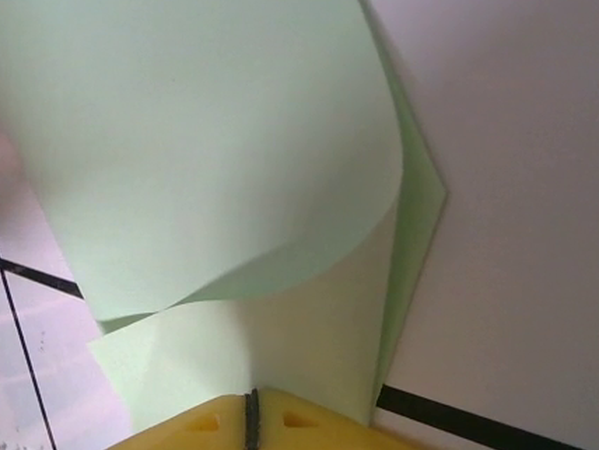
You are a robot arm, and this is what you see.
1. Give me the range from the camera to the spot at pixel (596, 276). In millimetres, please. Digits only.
54
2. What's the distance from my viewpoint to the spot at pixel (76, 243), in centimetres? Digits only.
12.3
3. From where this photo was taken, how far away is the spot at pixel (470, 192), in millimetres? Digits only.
59
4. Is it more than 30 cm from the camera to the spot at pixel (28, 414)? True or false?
false
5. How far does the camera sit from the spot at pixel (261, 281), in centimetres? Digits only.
8.5
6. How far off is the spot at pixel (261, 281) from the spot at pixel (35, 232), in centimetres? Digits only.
8.1
